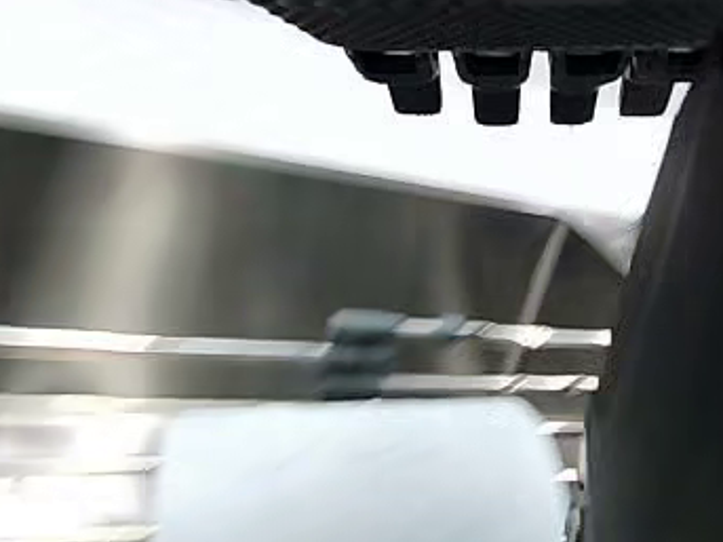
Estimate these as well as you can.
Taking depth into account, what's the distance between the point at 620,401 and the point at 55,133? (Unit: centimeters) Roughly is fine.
about 40cm

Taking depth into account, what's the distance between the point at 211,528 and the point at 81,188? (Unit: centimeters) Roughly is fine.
about 28cm

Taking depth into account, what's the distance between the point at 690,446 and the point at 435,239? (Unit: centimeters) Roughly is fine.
about 40cm

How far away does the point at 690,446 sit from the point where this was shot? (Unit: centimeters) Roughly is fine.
about 6cm

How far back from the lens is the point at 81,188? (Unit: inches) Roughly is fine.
about 16in

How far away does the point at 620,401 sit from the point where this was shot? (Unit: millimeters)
about 73mm

